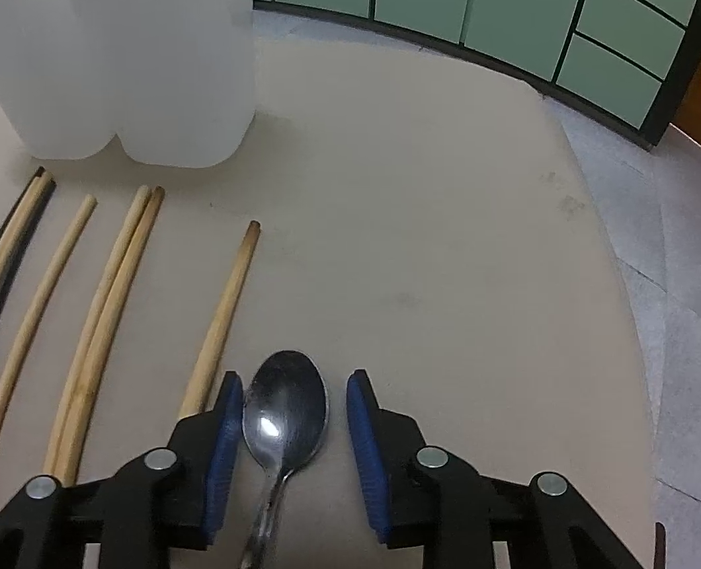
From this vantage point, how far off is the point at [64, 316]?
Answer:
0.131 meters.
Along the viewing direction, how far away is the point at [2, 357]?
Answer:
0.117 meters.
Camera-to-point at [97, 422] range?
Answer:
0.112 meters.
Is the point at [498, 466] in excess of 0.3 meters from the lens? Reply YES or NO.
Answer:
NO.
